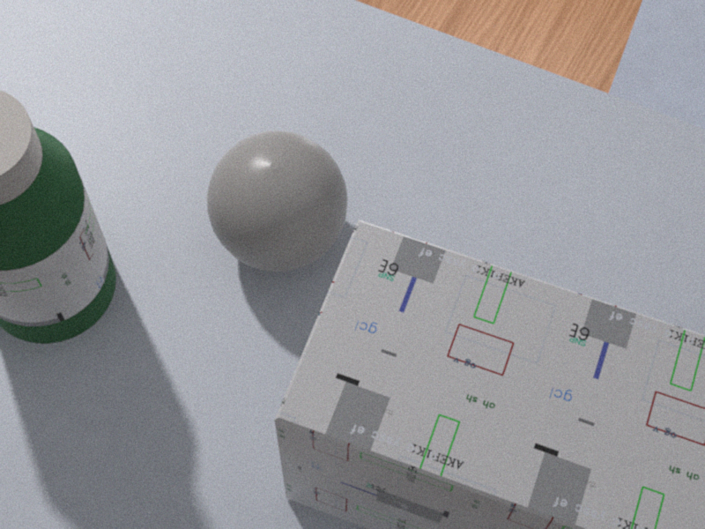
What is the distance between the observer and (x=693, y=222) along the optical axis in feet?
1.354

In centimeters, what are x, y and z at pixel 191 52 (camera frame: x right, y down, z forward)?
(-6.0, -7.9, 44.1)

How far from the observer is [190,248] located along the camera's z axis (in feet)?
1.332

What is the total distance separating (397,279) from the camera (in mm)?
316

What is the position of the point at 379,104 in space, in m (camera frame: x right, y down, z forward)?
(0.010, -0.058, 0.432)

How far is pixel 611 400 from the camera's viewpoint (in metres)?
0.302

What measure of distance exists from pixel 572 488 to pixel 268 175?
5.40 inches

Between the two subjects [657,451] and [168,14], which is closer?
[657,451]

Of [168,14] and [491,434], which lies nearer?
[491,434]

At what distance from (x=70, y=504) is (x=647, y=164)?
0.228m

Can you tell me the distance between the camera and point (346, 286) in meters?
0.314

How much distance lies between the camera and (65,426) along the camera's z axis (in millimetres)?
378

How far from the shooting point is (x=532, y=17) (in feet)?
3.809

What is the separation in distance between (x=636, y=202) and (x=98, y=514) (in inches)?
8.25

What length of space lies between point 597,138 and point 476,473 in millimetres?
175

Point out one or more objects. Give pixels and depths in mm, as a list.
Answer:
- ball (277, 201): 365 mm

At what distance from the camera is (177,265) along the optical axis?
1.322 feet

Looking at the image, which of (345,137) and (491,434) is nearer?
(491,434)
